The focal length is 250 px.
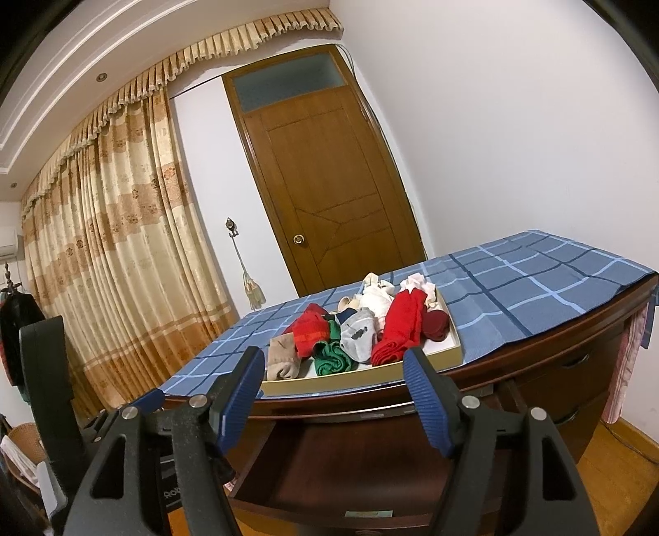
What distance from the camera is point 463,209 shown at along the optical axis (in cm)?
104.5

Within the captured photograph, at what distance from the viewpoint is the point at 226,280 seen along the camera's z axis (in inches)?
59.40

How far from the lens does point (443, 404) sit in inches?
2.90

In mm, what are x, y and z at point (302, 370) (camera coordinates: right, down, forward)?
(-47, 145, 404)

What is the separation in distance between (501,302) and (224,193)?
1.542m

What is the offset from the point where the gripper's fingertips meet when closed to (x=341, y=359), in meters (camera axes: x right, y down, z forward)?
(0.014, 0.070, 0.216)

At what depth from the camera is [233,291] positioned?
1.525 m

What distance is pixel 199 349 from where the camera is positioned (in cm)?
145.5

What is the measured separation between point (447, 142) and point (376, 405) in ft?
3.592

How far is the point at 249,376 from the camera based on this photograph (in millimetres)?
92

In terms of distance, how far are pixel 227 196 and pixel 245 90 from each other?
79.9 cm

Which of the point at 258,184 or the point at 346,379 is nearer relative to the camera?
the point at 346,379

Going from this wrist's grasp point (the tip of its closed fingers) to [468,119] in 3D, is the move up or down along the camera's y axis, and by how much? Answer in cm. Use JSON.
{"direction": "up", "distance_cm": 65.3}

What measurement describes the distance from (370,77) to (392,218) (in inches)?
38.84

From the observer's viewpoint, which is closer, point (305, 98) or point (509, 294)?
point (509, 294)

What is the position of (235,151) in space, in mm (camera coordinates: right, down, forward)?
(-608, -842, 1369)

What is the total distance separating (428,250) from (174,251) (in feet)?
5.359

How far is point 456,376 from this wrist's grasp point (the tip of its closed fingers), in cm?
22.4

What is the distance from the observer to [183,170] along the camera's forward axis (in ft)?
4.204

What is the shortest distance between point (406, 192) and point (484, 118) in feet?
2.984

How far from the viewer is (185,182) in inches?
51.21

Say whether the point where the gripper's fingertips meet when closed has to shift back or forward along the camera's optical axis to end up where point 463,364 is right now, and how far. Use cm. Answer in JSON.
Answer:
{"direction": "forward", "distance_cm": 13.8}

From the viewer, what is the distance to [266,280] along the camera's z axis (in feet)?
5.048

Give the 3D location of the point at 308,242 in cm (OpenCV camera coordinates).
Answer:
(-13.6, -24.9, 152.6)
